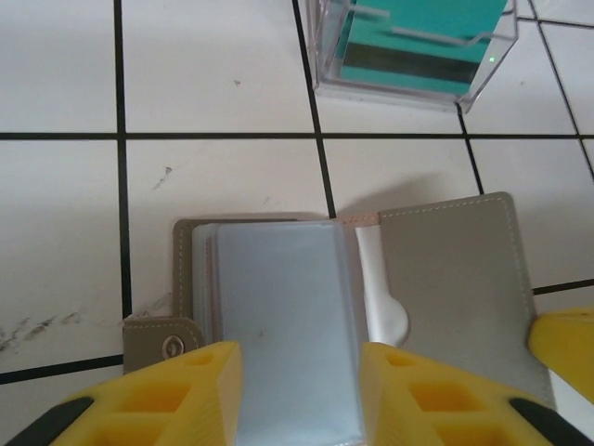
Let me know the depth of the surface at (450,407). In inches, please. -> 2.8 inches.
farther from camera: the surface at (332,79) or the surface at (71,163)? -> The surface at (332,79).
what depth is the surface at (208,254) at
In inches, please. -> 6.4 inches.
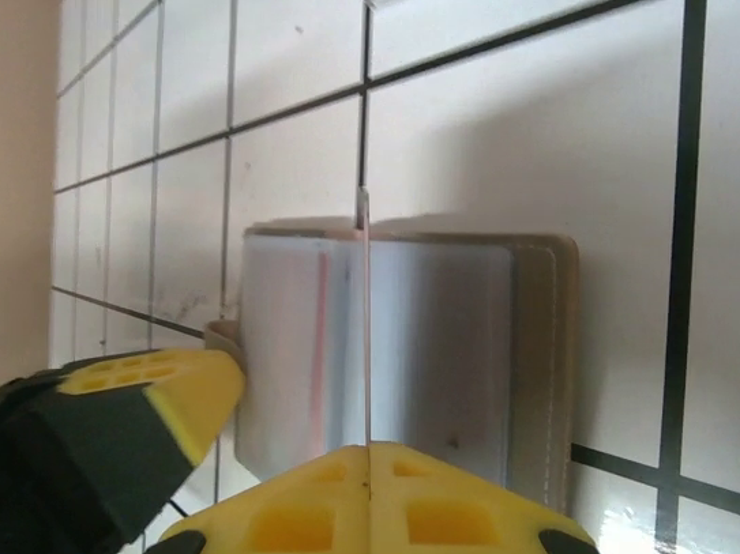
Let me know the depth of the surface at (62,425). In inches, please. -> 6.8 inches.
farther from camera: the surface at (451,452) or the surface at (135,128)? -> The surface at (135,128).
what depth is the surface at (598,297) at
In inches, please. -> 4.7 inches.
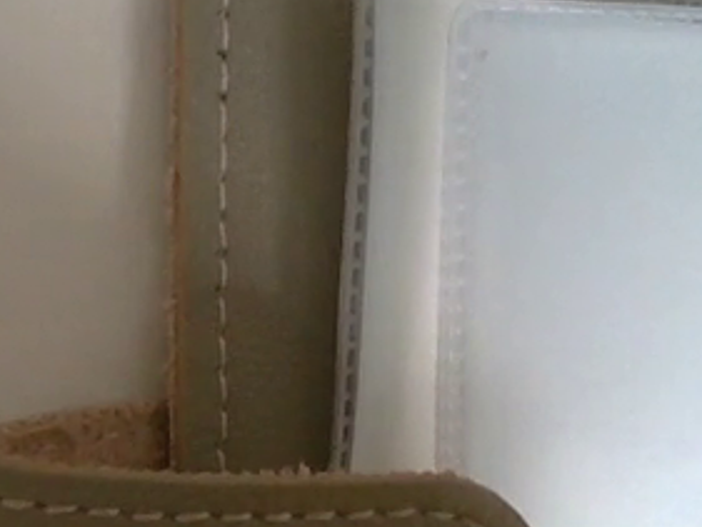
Let me know the depth of the surface at (520,203). In inches, please. -> 3.3 inches.
what depth is the surface at (523,453) at
In inches, please. -> 3.4 inches.
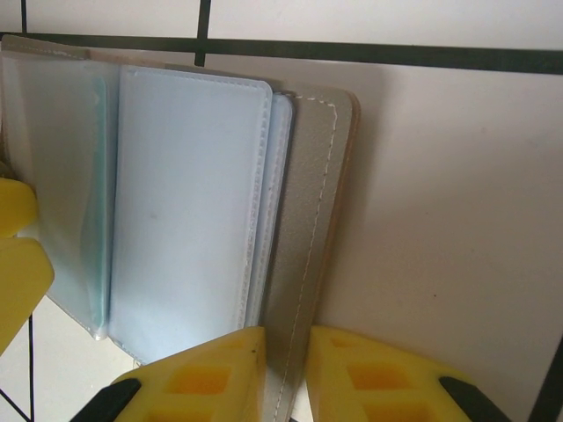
Let me know the depth of the surface at (242,21). In inches, please. -> 3.5 inches.
what depth is the surface at (106,332) at
In inches, please. -> 5.0 inches.
